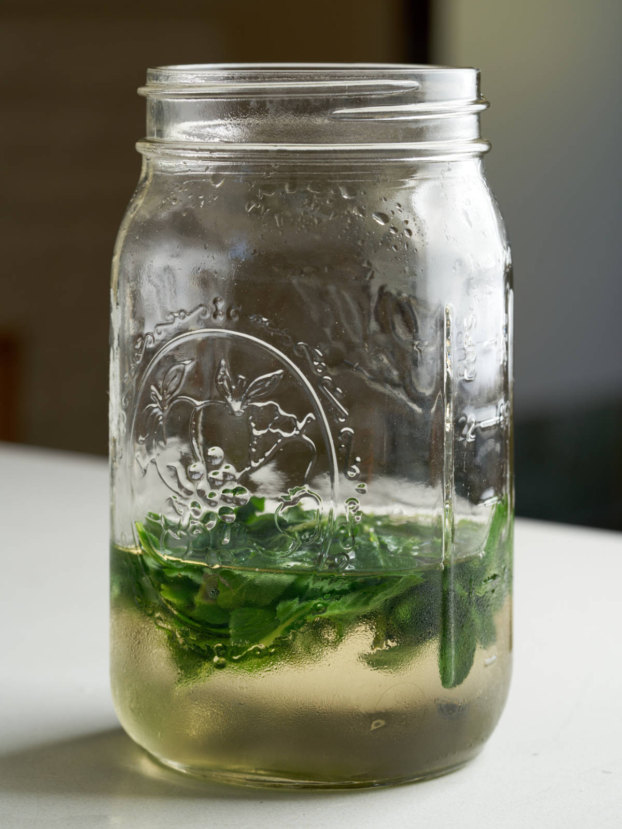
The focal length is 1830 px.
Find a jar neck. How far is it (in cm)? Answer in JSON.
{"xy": [315, 112], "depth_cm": 43.3}
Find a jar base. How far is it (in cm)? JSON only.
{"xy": [301, 781], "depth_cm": 44.1}
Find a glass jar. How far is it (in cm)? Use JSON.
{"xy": [309, 428], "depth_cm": 44.1}
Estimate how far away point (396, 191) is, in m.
0.442
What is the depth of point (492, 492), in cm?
46.3
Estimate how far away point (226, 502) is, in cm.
44.6
